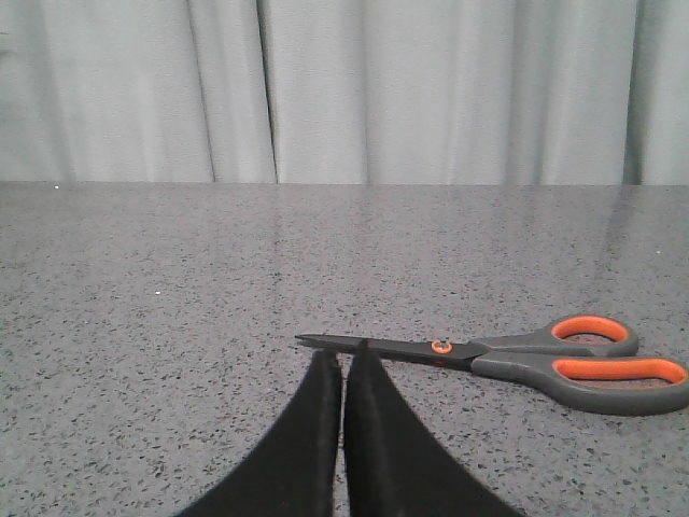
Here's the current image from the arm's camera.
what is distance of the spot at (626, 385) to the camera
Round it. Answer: around 27 cm
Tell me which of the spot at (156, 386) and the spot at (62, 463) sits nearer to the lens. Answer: the spot at (62, 463)
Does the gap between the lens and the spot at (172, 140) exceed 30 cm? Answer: yes
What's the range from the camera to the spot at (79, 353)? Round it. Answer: around 29 cm
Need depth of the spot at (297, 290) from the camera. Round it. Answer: around 36 cm
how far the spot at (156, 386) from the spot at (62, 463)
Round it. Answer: around 5 cm
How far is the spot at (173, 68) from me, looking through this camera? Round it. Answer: around 57 cm
